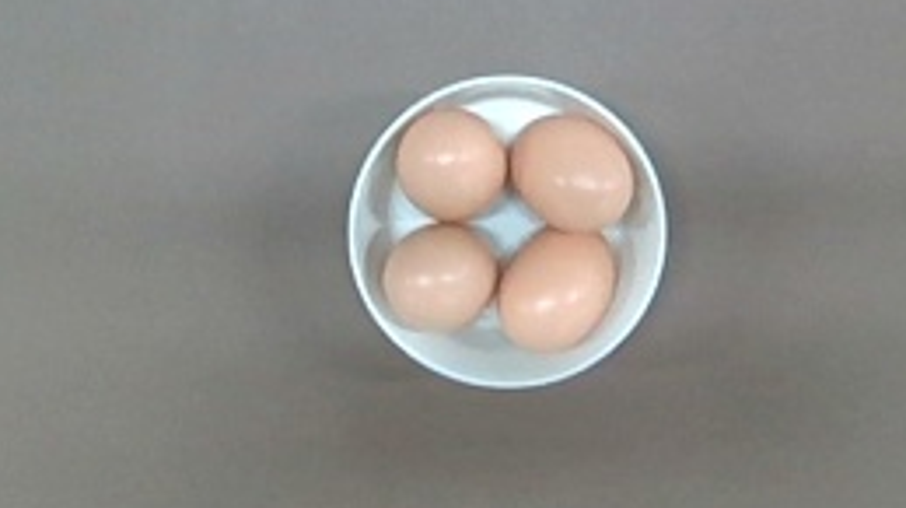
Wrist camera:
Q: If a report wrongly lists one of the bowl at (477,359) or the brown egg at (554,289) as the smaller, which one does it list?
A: The bowl
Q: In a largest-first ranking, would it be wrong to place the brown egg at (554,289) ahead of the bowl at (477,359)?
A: Yes
